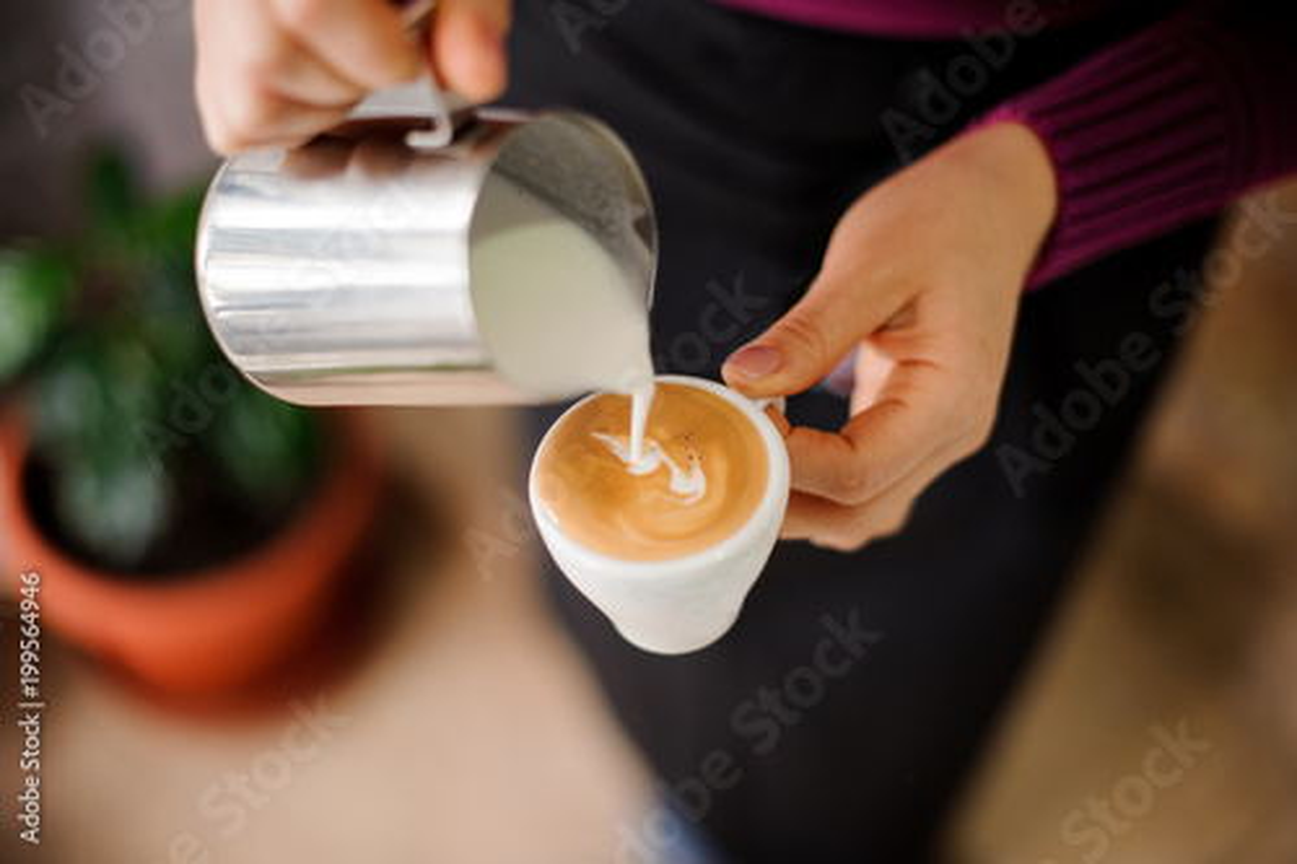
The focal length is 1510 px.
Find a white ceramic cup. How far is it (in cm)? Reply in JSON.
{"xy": [688, 579], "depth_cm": 43.1}
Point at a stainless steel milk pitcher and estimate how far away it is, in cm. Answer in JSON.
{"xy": [398, 247], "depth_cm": 38.6}
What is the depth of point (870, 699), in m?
0.638
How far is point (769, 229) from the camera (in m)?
0.578
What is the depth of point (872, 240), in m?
0.489
